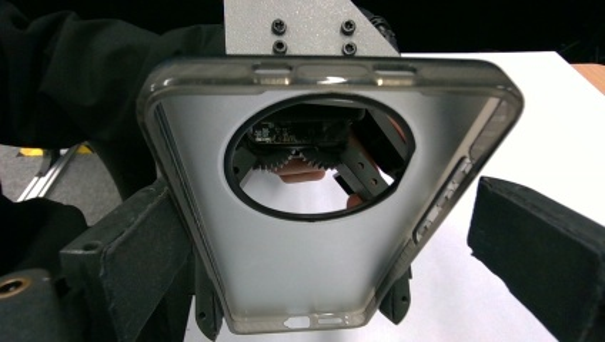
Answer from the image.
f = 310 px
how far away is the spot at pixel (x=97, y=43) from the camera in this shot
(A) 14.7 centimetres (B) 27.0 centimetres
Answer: (B) 27.0 centimetres
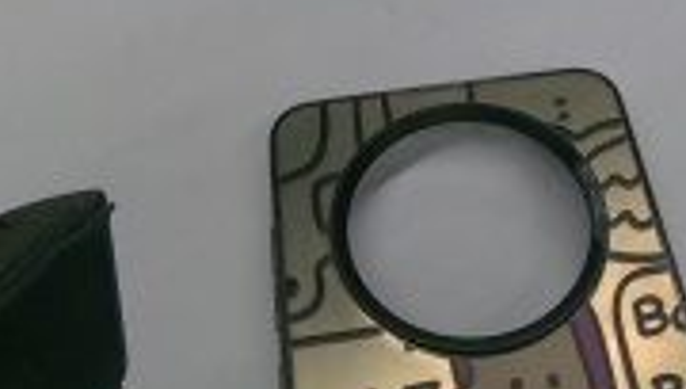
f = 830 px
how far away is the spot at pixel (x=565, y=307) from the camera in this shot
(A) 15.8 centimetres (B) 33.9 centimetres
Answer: (A) 15.8 centimetres
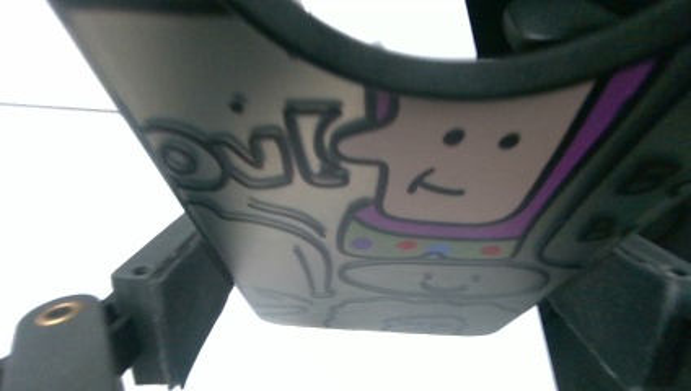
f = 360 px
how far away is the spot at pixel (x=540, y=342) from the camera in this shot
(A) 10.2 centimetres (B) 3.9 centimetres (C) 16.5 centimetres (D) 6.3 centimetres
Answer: (C) 16.5 centimetres
